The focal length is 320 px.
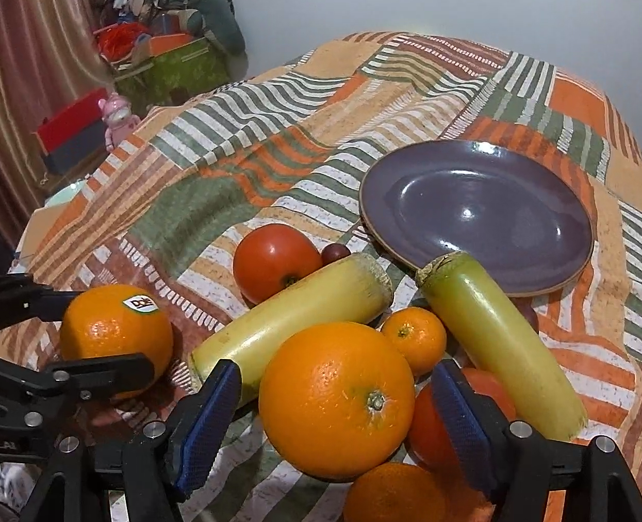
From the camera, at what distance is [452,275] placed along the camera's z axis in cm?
14.0

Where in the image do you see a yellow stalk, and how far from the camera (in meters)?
[291, 316], 0.142 meters

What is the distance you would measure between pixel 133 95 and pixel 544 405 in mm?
1714

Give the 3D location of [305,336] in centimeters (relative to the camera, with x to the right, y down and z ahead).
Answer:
(-0.6, 2.8, 11.5)

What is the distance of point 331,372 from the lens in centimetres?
9.9

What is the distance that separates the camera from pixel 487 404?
0.246ft

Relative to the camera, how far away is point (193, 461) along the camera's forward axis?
0.061 meters

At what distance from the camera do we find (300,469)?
101 mm

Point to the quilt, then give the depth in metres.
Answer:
[239,162], 0.295 metres

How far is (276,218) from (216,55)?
1.532 m

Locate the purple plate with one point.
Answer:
[476, 213]

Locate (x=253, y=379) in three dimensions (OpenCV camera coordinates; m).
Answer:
(-0.030, 0.051, 0.130)

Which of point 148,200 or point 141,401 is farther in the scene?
point 148,200

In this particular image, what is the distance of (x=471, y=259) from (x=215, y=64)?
1.643 metres

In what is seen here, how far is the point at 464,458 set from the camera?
0.216 ft

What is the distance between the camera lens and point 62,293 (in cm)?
14.3

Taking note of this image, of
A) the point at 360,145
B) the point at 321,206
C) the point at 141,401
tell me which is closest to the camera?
the point at 141,401

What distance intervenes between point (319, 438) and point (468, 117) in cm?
40.0

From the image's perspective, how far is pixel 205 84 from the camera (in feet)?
4.299

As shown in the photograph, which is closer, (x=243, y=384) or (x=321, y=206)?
(x=243, y=384)

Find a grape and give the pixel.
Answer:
(335, 253)
